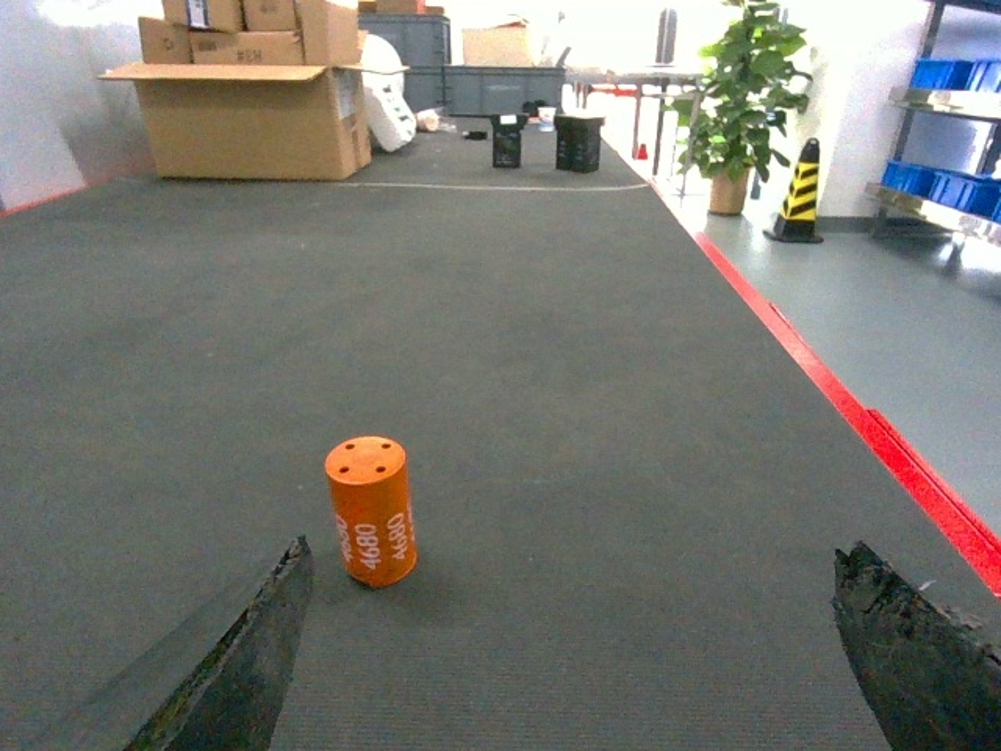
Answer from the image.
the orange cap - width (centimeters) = 4.3
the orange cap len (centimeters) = 8.9
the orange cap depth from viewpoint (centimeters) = 34.1
